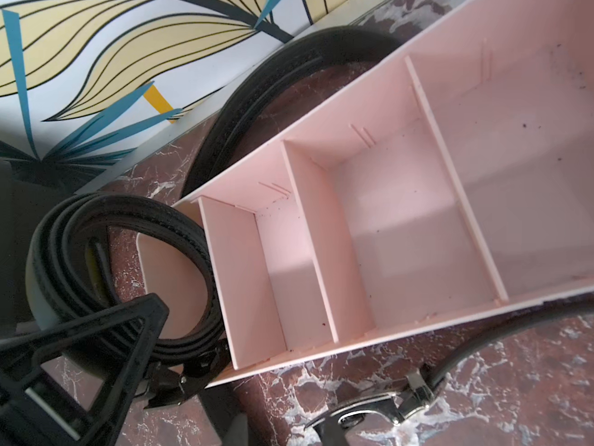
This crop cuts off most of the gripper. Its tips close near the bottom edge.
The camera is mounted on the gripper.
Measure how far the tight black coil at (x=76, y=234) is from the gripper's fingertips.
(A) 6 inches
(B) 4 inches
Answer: A
